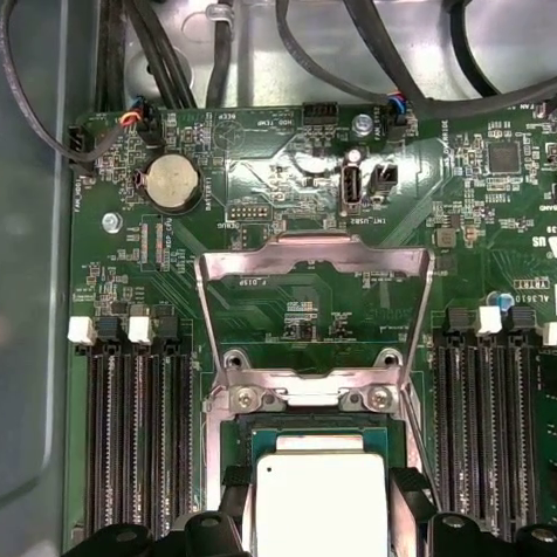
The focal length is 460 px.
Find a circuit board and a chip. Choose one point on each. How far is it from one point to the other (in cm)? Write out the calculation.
Circuit board: pixel (535, 207), depth ≈ 16.9 cm
Chip: pixel (503, 155), depth ≈ 17.1 cm
Offset across the image ≈ 2.3 cm
Depth offset = 17.1 − 16.9 = 0.2 cm
Distance = √(offset across the image² + depth offset²) = √(2.3² + 0.2²) = 2.3 cm
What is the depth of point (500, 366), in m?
0.160
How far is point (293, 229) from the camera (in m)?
0.172
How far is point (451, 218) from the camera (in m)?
0.169
